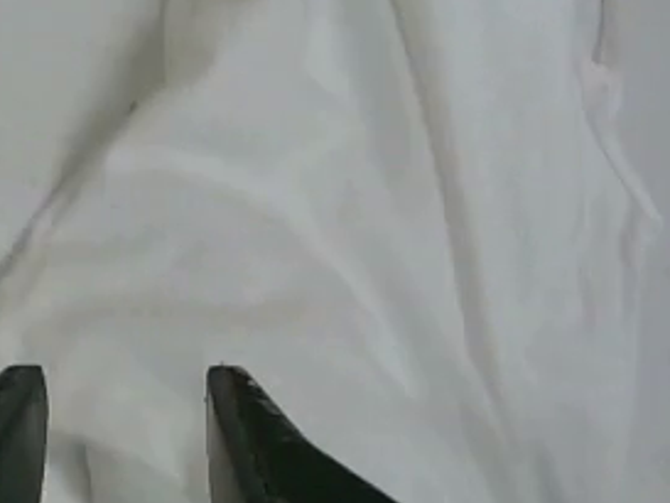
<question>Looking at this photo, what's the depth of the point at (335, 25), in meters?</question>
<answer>The camera is 0.369m from the point at (335, 25).</answer>
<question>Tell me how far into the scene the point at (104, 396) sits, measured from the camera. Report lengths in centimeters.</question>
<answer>Close to 25.4cm.</answer>
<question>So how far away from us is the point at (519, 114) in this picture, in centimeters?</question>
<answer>It's 45.5cm away.</answer>
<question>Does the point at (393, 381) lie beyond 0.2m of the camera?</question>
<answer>yes</answer>
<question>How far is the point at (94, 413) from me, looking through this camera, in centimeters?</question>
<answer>I'd estimate 25.1cm.</answer>
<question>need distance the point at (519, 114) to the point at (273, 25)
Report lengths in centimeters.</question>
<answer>Close to 15.3cm.</answer>
